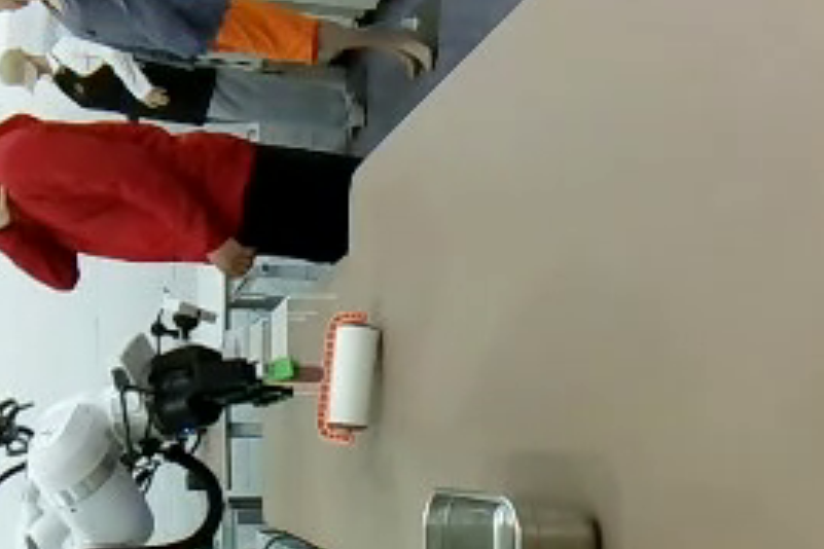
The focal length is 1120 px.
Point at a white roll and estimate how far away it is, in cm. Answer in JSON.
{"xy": [359, 343], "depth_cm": 113.4}
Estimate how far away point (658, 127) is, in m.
0.58
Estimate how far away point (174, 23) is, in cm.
356.7
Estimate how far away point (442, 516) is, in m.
0.78
